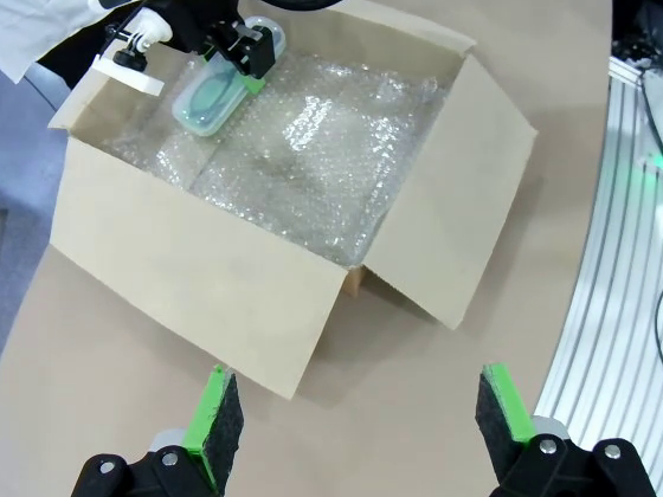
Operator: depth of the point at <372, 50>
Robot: 0.452 metres
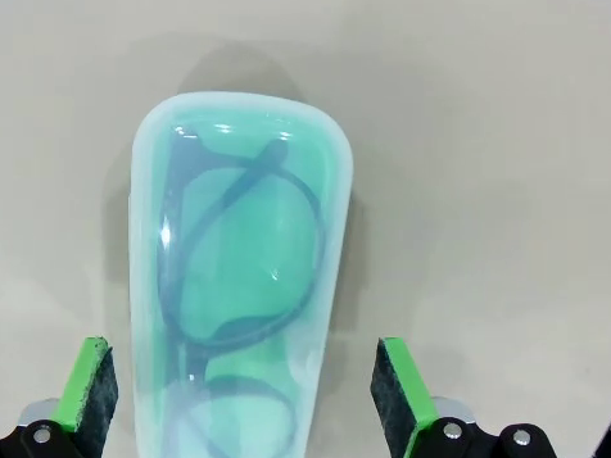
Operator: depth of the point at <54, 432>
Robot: 0.083 metres
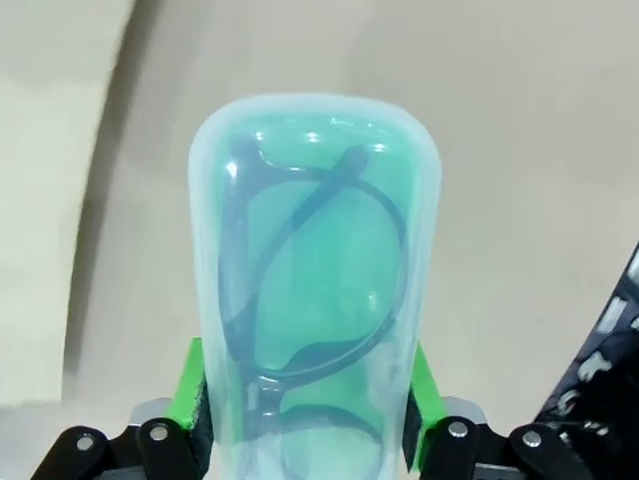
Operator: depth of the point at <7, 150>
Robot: 0.204 metres
